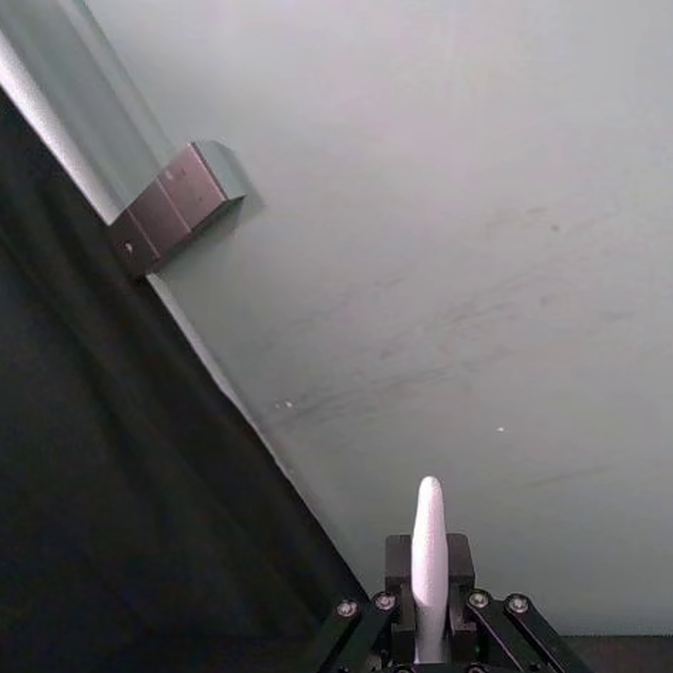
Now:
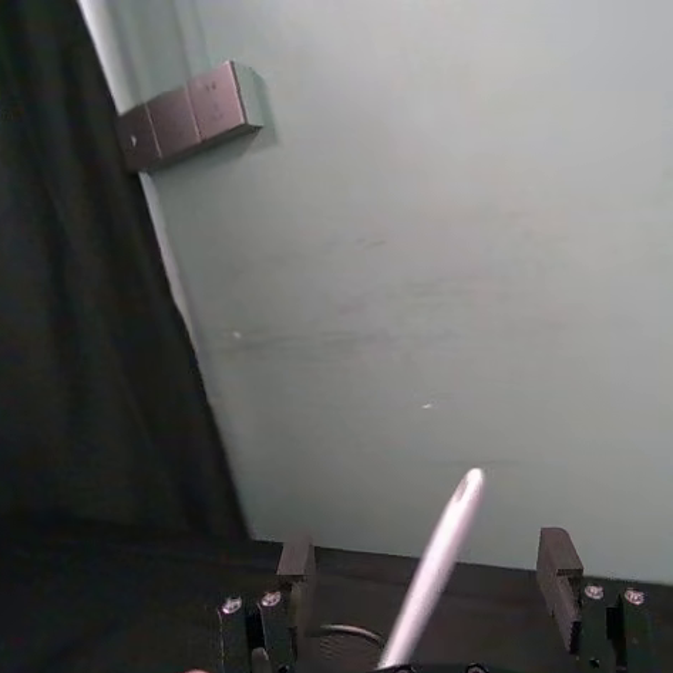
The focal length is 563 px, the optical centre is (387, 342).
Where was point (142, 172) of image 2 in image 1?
[148, 273]
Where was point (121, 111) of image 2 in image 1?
[109, 222]
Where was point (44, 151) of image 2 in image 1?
[51, 287]
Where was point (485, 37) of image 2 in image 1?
[441, 31]
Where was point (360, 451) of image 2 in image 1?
[446, 488]
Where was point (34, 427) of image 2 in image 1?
[127, 552]
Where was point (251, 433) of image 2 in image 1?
[333, 493]
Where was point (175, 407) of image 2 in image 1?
[252, 491]
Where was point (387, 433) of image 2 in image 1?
[468, 465]
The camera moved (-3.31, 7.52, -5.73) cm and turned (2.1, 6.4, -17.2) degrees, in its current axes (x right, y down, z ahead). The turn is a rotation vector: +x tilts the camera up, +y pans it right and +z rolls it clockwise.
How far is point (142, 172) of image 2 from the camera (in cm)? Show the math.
Match in image 1: (148, 273)
Lens distortion: small
With the camera's turn undone = (148, 273) rotated by (-2.1, -6.4, 17.2) degrees = (103, 210)
Parallax in x = 103 - 142 = -39 px
Pixels from centre = 103 - 387 = -284 px
Depth = (focal length × move right - pixels from centre × move ahead) / parallax = (563 × (-3.31) - (-284) × (-5.73)) / (-39) = (-1863.53 - 1627.32) / (-39) = -3490.85 / (-39) = 89.5 cm
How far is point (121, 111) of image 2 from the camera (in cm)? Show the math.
Match in image 1: (109, 222)
Lens distortion: small
With the camera's turn undone = (109, 222) rotated by (-2.1, -6.4, 17.2) degrees = (79, 147)
Parallax in x = 79 - 121 = -42 px
Pixels from centre = 79 - 387 = -308 px
Depth = (focal length × move right - pixels from centre × move ahead) / parallax = (563 × (-3.31) - (-308) × (-5.73)) / (-42) = (-1863.53 - 1764.84) / (-42) = -3628.37 / (-42) = 86.4 cm
